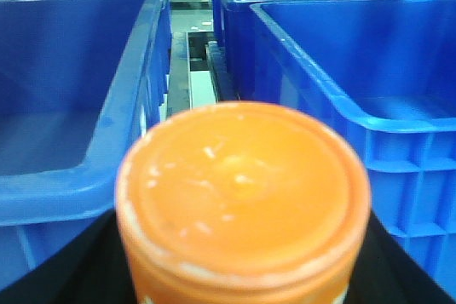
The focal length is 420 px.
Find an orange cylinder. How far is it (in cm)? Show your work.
Position in the image: (241, 193)
Endpoints: (118, 220), (368, 220)
Apparent size = 368 - 118 = 250 px
Physical size ~ 4.6 cm
Depth = focal length * physical size / apparent size = 420 * 4.6 / 250 = 7.7 cm
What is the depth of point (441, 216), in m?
0.28
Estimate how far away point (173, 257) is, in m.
0.07
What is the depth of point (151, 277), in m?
0.07
